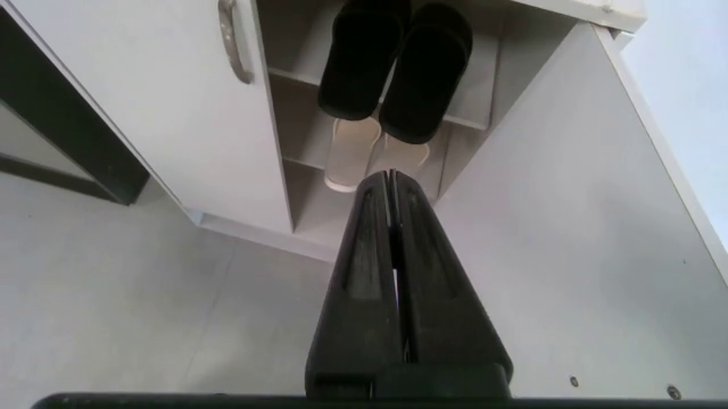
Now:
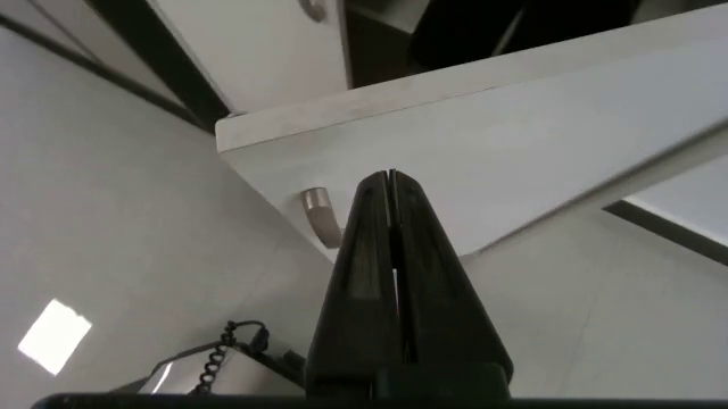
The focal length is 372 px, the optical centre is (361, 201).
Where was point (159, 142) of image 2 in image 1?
[67, 226]
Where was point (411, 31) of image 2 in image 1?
[317, 85]
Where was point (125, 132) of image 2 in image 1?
[23, 222]
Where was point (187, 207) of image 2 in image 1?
[110, 286]
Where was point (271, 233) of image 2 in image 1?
[208, 293]
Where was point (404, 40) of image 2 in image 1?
[313, 92]
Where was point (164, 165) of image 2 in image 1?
[76, 248]
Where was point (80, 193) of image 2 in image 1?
out of view
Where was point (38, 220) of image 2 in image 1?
out of view
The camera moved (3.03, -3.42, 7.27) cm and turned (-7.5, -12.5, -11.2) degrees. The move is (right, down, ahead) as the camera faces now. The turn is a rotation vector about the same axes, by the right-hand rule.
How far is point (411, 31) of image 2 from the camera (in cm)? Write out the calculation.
Match in image 1: (317, 85)
Lens distortion: small
With the camera's turn undone = (317, 85) rotated by (7.5, 12.5, 11.2) degrees = (428, 30)
Parallax in x = 428 - 411 = 17 px
Pixels from centre = 428 - 361 = 67 px
Depth = (focal length × move right - pixels from centre × move ahead) / parallax = (372 × 3.03 - 67 × 7.27) / 17 = (1127.16 - 487.09) / 17 = 640.07 / 17 = 37.7 cm
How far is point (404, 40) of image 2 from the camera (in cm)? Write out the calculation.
Match in image 1: (313, 92)
Lens distortion: small
With the camera's turn undone = (313, 92) rotated by (7.5, 12.5, 11.2) degrees = (422, 37)
Parallax in x = 422 - 404 = 18 px
Pixels from centre = 422 - 361 = 61 px
Depth = (focal length × move right - pixels from centre × move ahead) / parallax = (372 × 3.03 - 61 × 7.27) / 18 = (1127.16 - 443.47) / 18 = 683.69 / 18 = 38.0 cm
